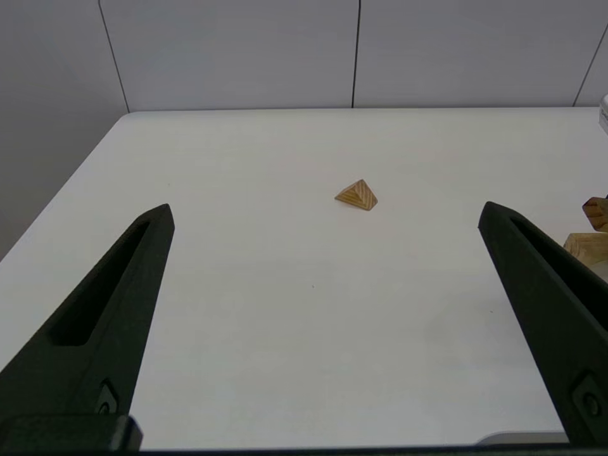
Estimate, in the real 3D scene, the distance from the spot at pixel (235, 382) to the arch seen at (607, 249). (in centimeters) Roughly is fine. 36
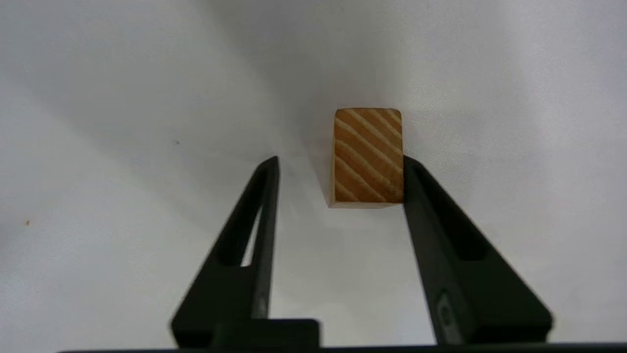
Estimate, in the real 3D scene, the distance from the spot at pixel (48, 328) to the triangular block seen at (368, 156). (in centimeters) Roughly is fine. 23
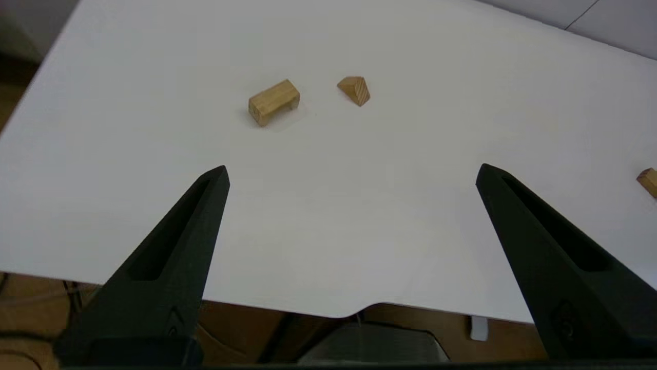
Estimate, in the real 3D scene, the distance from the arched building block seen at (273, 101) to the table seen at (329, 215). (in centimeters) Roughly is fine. 16
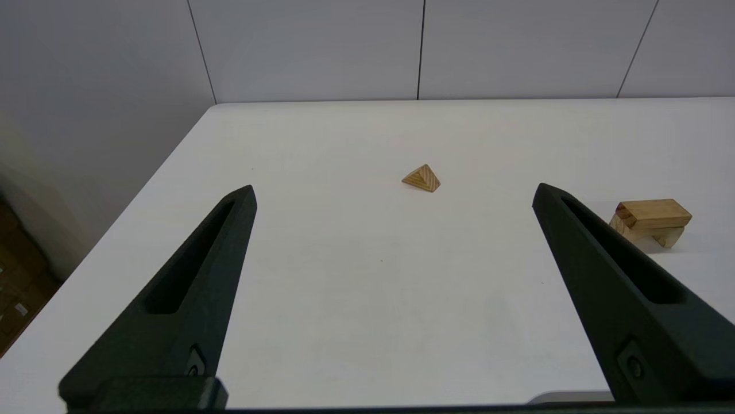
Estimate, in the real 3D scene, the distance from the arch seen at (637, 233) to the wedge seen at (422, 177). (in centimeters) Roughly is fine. 24
